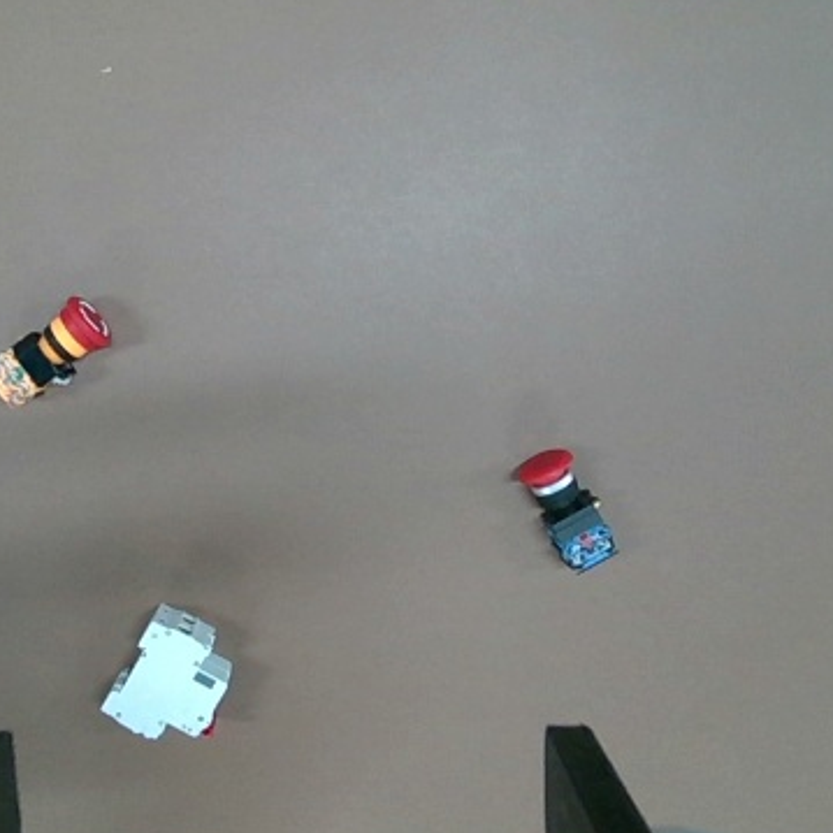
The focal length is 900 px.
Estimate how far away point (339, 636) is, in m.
0.630
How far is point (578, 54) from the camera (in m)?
0.576
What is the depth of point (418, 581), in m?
0.626
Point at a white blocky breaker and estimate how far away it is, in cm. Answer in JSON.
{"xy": [177, 681], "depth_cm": 59.6}
